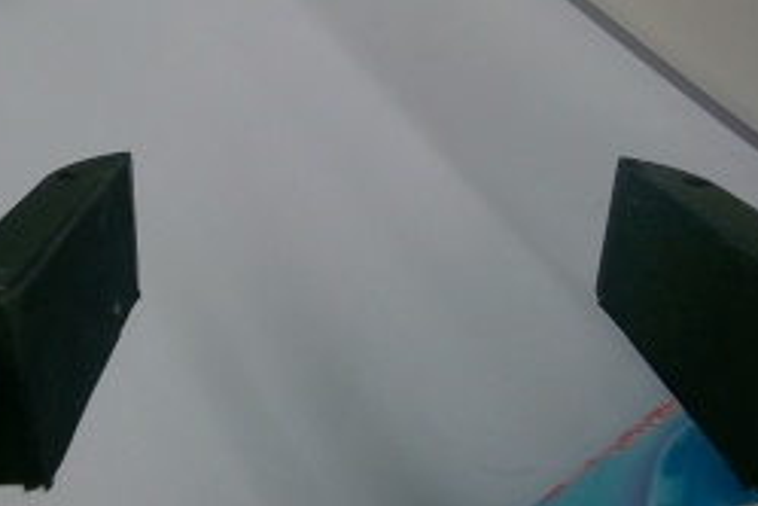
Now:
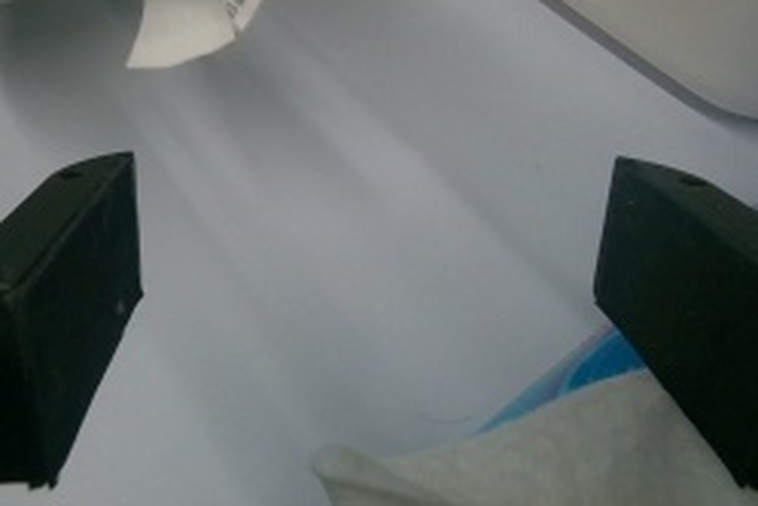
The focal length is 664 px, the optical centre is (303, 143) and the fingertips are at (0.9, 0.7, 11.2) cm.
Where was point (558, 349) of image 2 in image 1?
[625, 409]
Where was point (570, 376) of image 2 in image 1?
[661, 461]
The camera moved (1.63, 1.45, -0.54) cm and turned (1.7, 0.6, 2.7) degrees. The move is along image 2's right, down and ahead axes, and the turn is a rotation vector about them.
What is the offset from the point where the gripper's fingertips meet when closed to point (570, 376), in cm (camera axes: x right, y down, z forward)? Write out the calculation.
In image 1: (661, 461)
Lens distortion: small
Without the rotation = (661, 461) rotated by (-1.7, -0.6, -2.7) degrees = (672, 466)
Shift in x = 672 − 570 = 102 px
Pixels from centre = 672 − 303 = 369 px
Depth = (focal length × move right − pixels from centre × move ahead) / shift = (664 × 1.63 − 369 × (-0.54)) / 102 = (1082.32 − (-199.26)) / 102 = 1281.58 / 102 = 12.6 cm
Right of the camera = (x − centre x) × depth / focal length = (570 − 303) × 12.6 / 664 = 5.1 cm
Down from the camera = (y − centre y) × depth / focal length = (376 − 143) × 12.6 / 664 = 4.4 cm
Offset = (right, down, depth) − fingertips = (5.1, 4.4, 12.6) − (0.9, 0.7, 11.2) = (4.2, 3.7, 1.4) cm
Would closing now pinch that exact spot? no
